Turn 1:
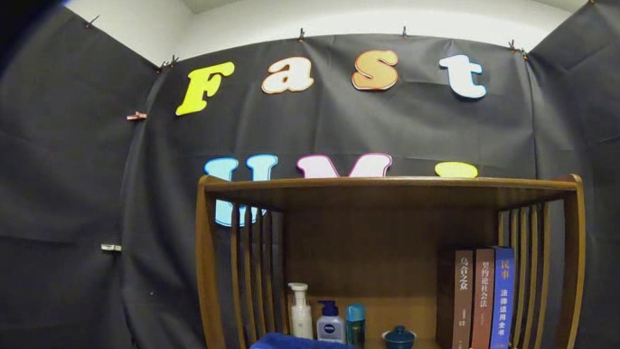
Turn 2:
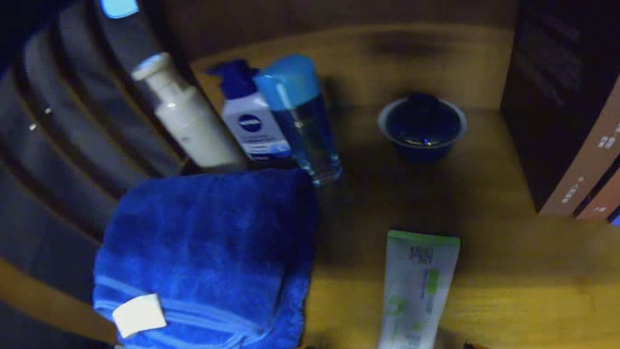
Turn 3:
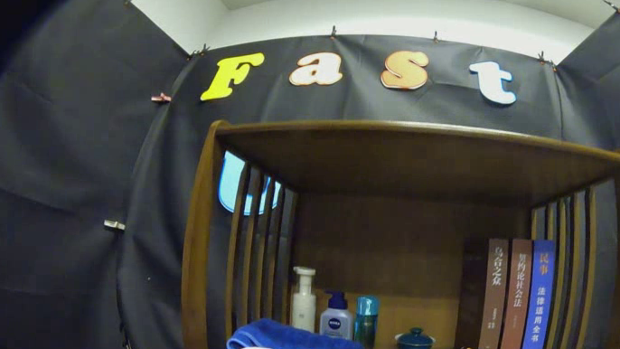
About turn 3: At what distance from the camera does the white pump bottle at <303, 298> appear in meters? 0.47 m
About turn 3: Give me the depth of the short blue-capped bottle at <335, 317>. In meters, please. 0.46 m
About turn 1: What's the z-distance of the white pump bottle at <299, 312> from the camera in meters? 0.54 m
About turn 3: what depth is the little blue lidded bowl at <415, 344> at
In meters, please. 0.39 m
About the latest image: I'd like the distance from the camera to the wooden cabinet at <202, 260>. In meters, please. 0.34 m
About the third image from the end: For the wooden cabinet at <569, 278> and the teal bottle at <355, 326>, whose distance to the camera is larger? the teal bottle
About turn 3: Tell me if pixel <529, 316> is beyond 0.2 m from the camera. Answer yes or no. yes
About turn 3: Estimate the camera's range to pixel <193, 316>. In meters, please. 0.31 m
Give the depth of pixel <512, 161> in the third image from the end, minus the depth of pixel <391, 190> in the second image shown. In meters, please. 0.71 m
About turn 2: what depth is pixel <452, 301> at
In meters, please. 0.17 m
